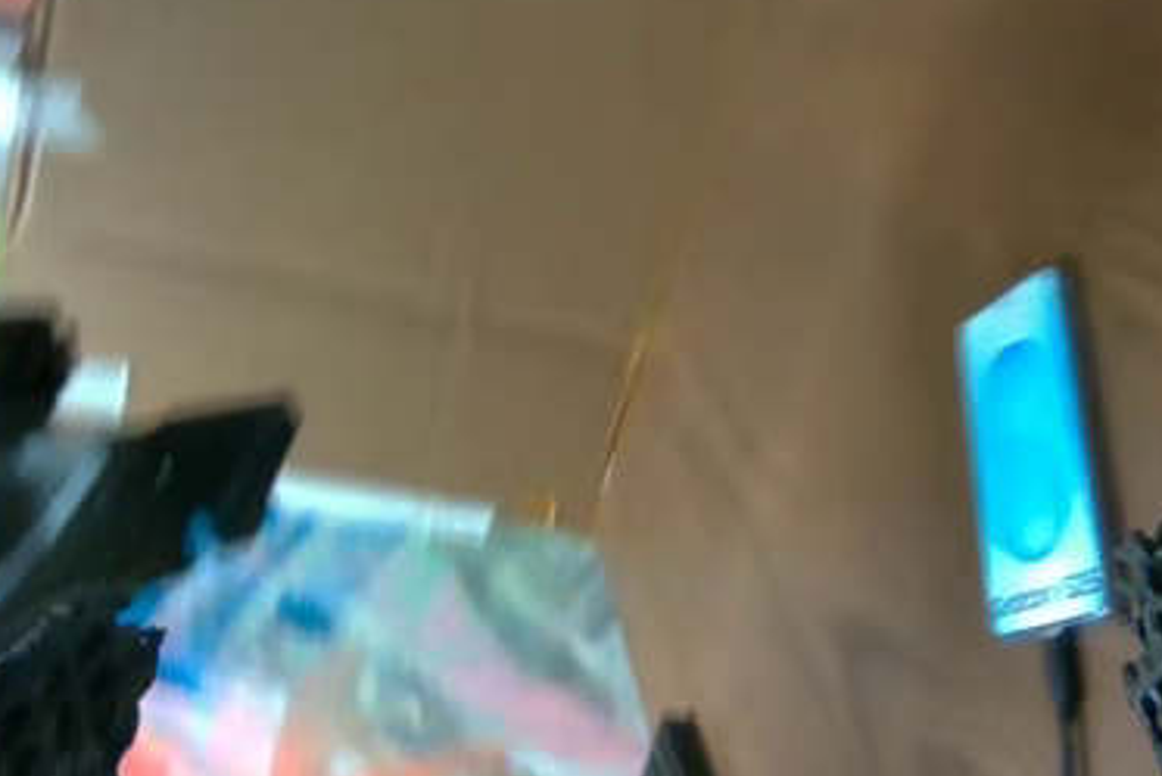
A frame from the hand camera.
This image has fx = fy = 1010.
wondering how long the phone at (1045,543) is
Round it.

It's 14cm long.

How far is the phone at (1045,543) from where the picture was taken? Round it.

The camera is 39cm from the phone at (1045,543).

